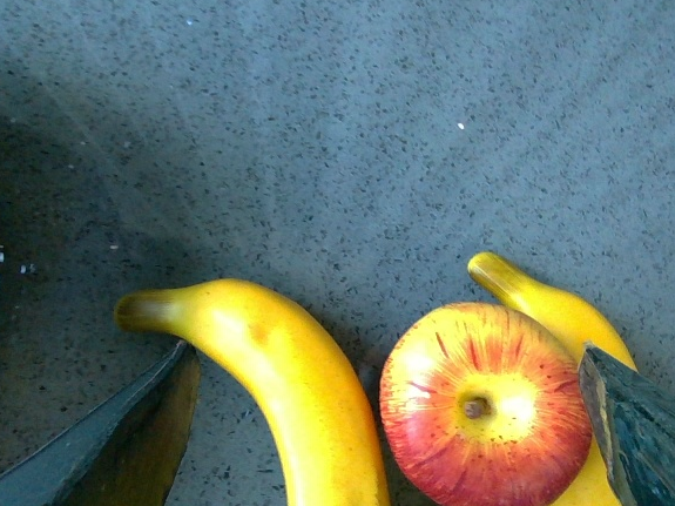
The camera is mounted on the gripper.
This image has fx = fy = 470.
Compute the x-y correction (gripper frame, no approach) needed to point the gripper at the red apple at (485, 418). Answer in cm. Right by 4 centimeters; down by 5 centimeters
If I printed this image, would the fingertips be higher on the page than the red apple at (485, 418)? Yes
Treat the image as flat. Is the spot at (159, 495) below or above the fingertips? Below
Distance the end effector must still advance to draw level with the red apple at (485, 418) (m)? 0.03 meters
